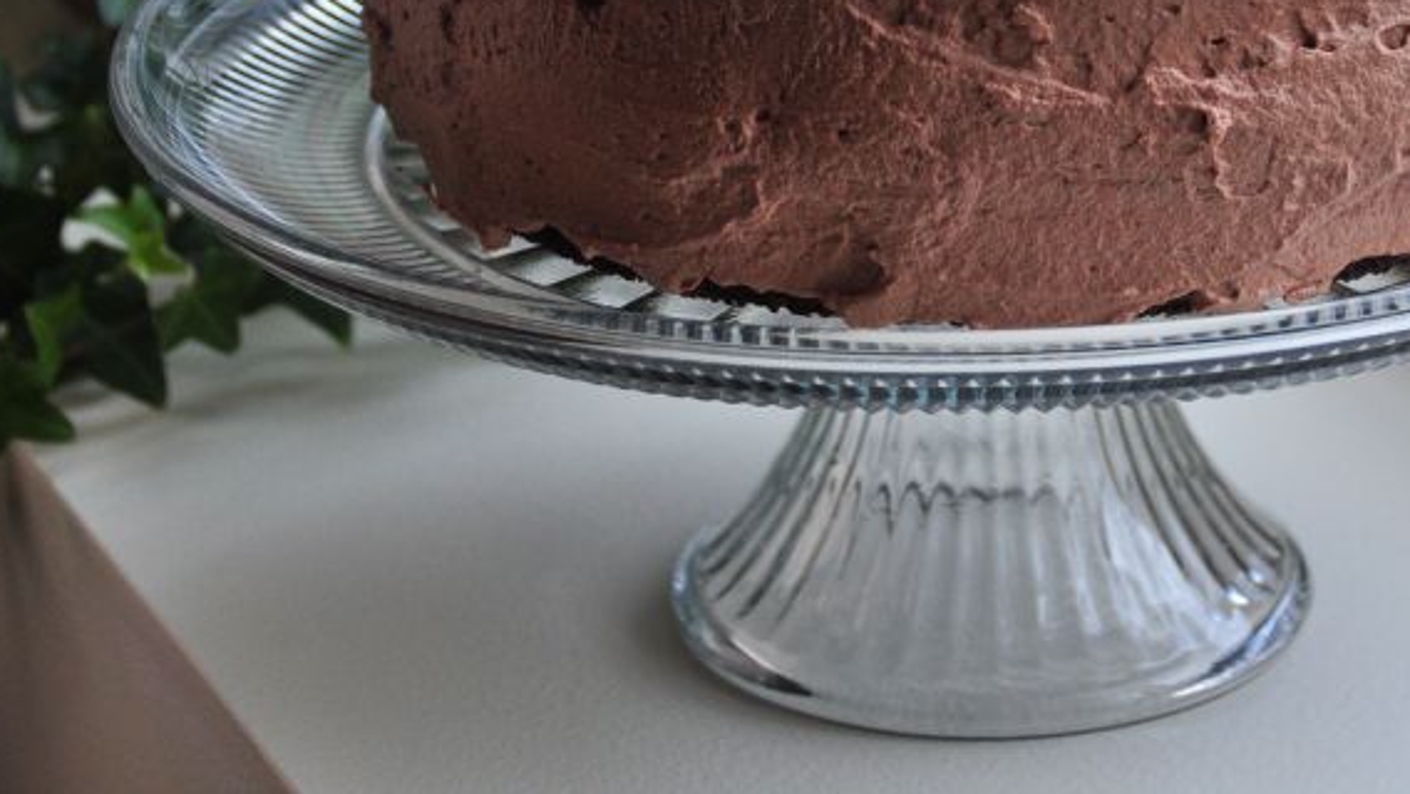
Q1. If you measured the fluted glass base at <991, 571> with a tape, what would you get along its longest side (cm)?
A1. 12.3 cm.

Q2. how far away is the glass cake stand from the camera in this shot
(in cm)
A2. 80.5 cm.

Q3. how far between the glass cake stand at <944, 435> and the ribbed glass rim at <944, 346>
(in cm)
A3. 13.3 cm.

